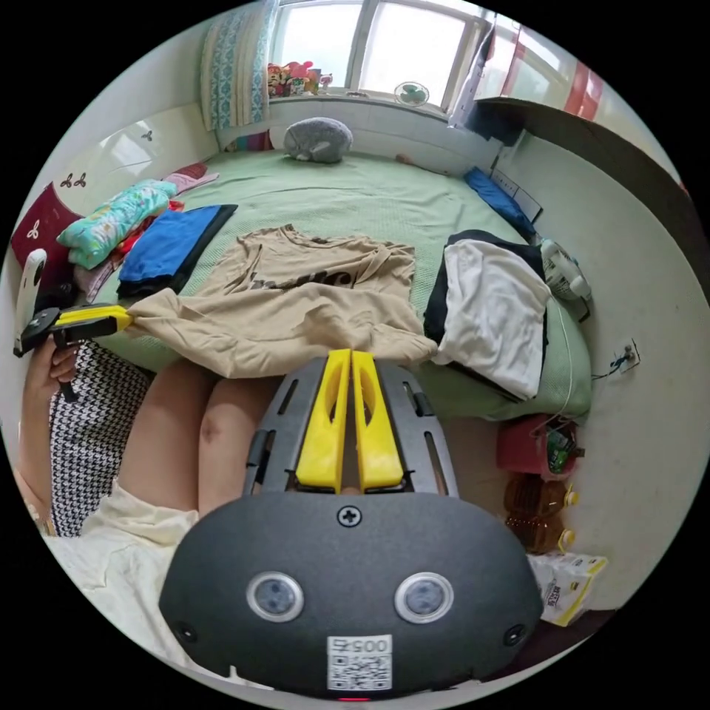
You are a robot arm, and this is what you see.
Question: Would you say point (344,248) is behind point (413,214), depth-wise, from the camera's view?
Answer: no

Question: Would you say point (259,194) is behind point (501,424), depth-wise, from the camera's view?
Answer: no

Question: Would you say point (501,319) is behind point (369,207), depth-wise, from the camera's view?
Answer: no

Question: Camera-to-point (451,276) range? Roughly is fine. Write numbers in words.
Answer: fourteen inches

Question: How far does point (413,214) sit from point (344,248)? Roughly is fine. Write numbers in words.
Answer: thirteen inches

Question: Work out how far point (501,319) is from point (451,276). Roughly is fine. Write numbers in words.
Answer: five inches

